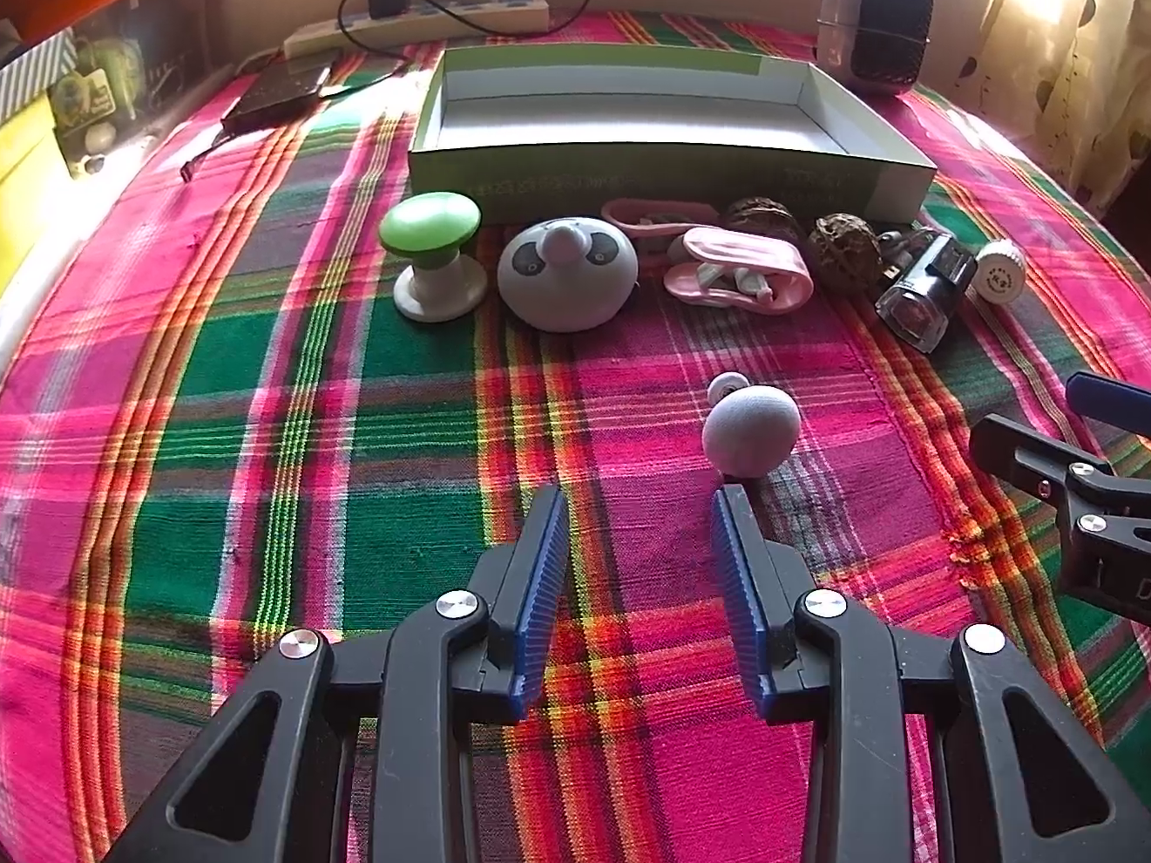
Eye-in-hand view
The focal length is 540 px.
Applying a synthetic depth-of-field filter focused right near the lens, which would lose less detail, the green cap at pixel (429, 222) or the power strip?
a: the power strip
b: the green cap
b: the green cap
Should the photographer's focus distance for the green cap at pixel (429, 222) be set nearer or farther compared with that for the power strip?
a: nearer
b: farther
a: nearer
